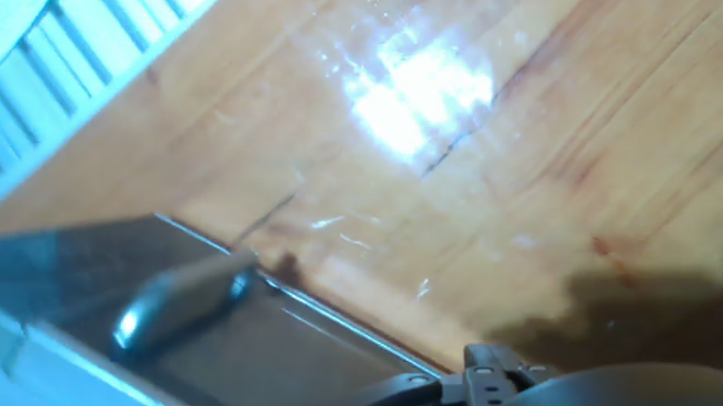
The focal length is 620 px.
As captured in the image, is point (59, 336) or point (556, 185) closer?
point (59, 336)

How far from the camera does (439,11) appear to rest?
0.498 m

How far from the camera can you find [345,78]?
517 mm

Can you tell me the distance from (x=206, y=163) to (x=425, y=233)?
0.654 ft

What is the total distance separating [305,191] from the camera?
1.739ft

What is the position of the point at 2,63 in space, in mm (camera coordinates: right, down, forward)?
(-323, -125, 574)

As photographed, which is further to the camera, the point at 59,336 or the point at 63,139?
the point at 63,139

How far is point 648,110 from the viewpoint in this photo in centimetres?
47.5

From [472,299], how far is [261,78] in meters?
0.257

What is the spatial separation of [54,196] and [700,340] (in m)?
0.563

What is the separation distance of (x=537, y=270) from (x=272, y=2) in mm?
311

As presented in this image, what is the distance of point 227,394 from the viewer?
31.2 cm

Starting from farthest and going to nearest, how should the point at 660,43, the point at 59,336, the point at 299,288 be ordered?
1. the point at 299,288
2. the point at 660,43
3. the point at 59,336

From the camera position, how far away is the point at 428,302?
518mm

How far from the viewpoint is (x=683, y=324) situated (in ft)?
1.580

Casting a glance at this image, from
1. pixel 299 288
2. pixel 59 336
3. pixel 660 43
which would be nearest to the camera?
pixel 59 336

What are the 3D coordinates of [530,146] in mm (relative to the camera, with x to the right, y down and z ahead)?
(135, -46, 493)

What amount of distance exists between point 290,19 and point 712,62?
332 mm

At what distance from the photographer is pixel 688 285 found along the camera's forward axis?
479mm

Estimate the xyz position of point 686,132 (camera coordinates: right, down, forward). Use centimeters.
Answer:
(24.9, -5.4, 47.1)

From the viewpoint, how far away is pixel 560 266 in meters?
0.496

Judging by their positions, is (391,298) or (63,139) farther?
(63,139)

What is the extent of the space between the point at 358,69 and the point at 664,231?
0.904ft
